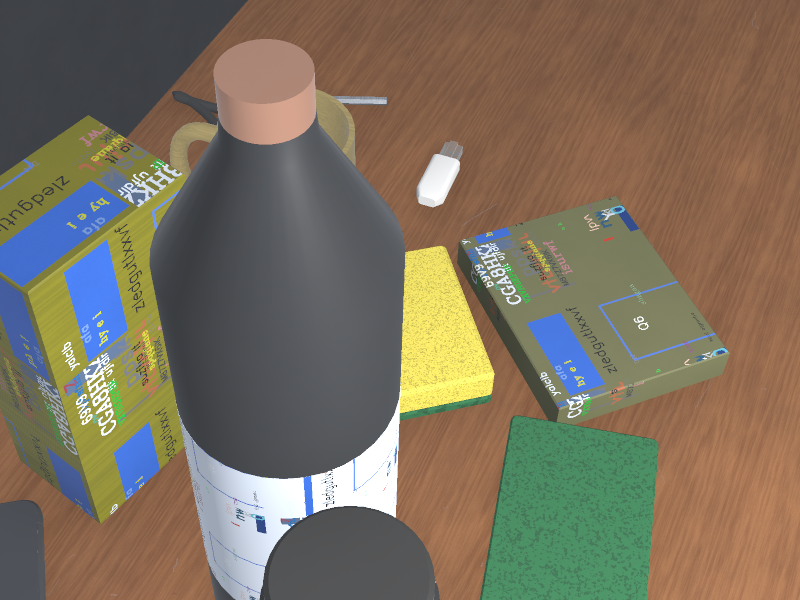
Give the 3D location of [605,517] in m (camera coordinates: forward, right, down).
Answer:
(0.595, 0.098, 0.104)

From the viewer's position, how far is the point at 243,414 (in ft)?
1.424

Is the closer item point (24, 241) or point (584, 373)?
point (24, 241)

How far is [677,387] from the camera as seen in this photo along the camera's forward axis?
68.3 cm

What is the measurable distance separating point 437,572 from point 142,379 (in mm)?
171

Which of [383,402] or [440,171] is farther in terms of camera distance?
[440,171]

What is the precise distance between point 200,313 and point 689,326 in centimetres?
36.1

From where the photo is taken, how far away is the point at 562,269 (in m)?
0.713

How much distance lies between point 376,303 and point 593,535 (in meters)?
0.229

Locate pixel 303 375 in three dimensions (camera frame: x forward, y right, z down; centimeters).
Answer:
(41.6, -3.2, 2.5)

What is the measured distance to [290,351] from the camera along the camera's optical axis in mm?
405

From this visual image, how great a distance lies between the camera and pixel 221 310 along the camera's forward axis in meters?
0.401

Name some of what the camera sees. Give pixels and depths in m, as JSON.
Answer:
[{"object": "plug", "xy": [439, 175], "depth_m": 0.774}]

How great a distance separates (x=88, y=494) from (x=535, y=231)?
0.295 metres

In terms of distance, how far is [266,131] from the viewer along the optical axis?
1.215ft

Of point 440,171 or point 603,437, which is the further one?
point 440,171

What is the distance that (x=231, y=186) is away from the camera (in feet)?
1.267

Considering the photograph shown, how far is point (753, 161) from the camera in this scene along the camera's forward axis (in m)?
0.805
